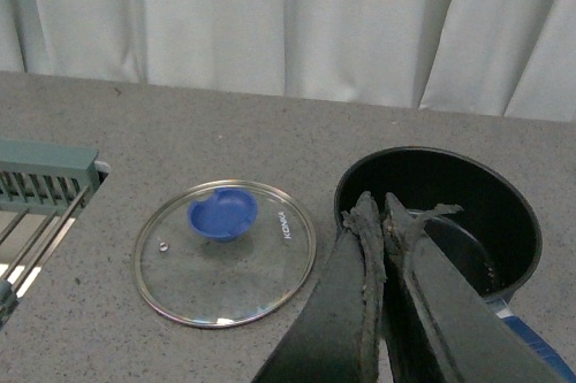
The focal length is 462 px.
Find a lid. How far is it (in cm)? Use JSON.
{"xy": [224, 249], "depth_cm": 44.3}
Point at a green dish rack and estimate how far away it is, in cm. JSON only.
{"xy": [13, 223], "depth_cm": 53.0}
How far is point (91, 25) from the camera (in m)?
0.638
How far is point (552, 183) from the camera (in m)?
0.569
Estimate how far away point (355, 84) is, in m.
0.675
